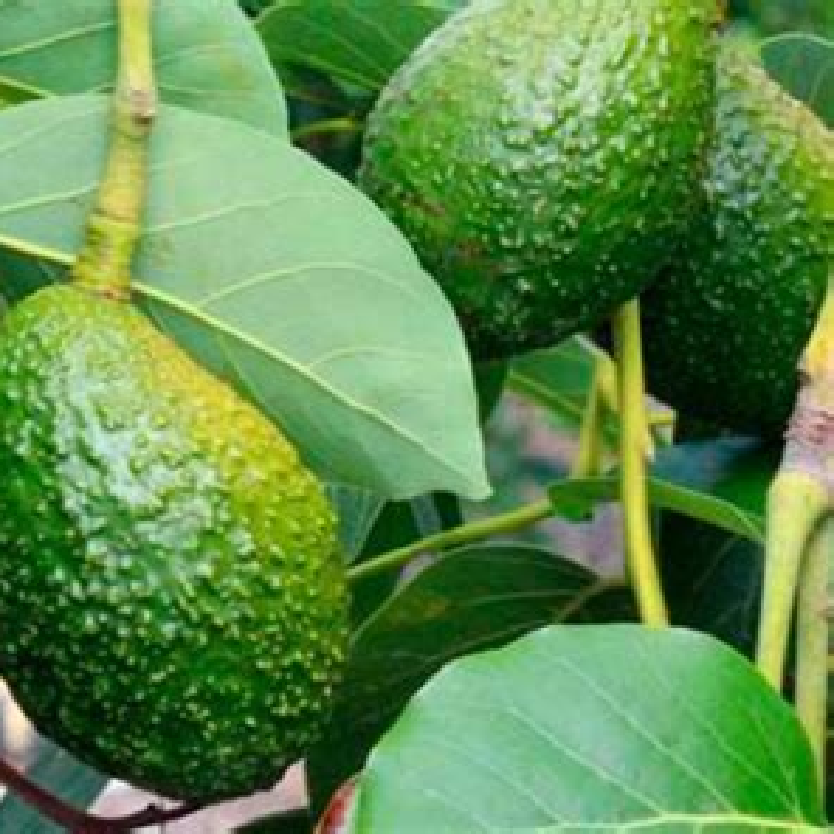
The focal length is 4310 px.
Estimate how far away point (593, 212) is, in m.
0.880
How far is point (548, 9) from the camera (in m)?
0.891
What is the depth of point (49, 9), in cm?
88.7
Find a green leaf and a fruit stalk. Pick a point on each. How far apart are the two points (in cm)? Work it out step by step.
Green leaf: pixel (226, 277), depth ≈ 85.6 cm
Fruit stalk: pixel (638, 469), depth ≈ 90.5 cm
Gap in the image plane ≈ 9.5 cm
Depth gap = 90.5 - 85.6 = 4.9 cm
Total distance = sqrt(gap in the image plane^2 + depth gap^2) = sqrt(9.5^2 + 4.9^2) = 10.7 cm
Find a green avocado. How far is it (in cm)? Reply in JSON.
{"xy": [145, 556], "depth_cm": 82.0}
